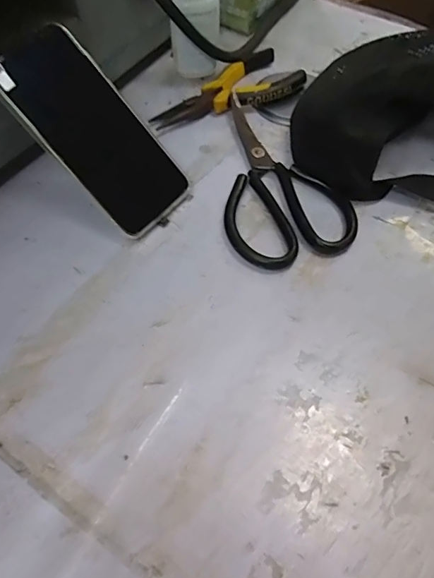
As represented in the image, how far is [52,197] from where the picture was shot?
364 millimetres

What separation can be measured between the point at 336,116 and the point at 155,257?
6.93 inches

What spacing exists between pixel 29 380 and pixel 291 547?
191 millimetres

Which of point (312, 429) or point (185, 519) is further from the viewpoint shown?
point (312, 429)

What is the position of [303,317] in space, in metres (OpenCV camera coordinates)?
(0.063, 0.020, 0.313)

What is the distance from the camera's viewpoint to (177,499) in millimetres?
254

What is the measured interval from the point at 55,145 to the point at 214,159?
142 mm

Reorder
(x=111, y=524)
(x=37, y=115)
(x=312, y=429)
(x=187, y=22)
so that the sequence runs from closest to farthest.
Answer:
(x=111, y=524), (x=312, y=429), (x=37, y=115), (x=187, y=22)

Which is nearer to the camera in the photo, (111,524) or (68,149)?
(111,524)

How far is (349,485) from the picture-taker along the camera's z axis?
0.853 feet

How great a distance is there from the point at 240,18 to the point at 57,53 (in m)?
0.254

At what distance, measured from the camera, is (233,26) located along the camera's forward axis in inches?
19.37

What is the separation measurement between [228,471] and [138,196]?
21.0 centimetres

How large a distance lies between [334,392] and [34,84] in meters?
0.305

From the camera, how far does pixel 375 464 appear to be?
10.42 inches

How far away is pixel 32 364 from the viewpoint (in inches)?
11.55

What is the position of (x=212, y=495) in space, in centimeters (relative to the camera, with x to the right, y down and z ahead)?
(-0.3, 12.0, 25.6)

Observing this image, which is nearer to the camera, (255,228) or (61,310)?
(61,310)

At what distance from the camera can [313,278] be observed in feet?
1.087

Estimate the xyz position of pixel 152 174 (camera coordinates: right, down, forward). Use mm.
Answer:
(-53, -93, 348)

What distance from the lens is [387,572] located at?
0.238m

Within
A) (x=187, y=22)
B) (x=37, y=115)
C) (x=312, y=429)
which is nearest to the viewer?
(x=312, y=429)

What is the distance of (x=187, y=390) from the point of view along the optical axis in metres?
0.285
